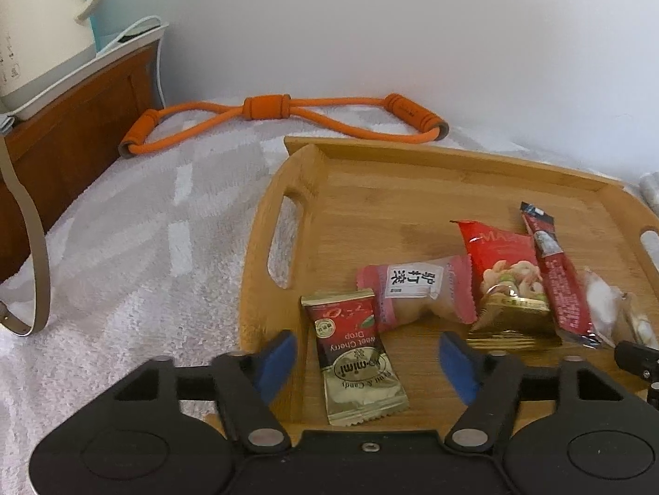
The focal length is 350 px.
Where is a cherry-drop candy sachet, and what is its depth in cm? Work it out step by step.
Position in the image: (356, 355)
Edges: (319, 363), (385, 348)
Size in pixels = √((385 - 319)² + (363 - 348)²) = 68 px
Real size ≈ 3.5 cm
Depth = focal length · real size / size in pixels = 350 · 3.5 / 68 = 18.0 cm
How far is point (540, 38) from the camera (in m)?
0.34
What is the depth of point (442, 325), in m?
0.20
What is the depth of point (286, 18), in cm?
39.6
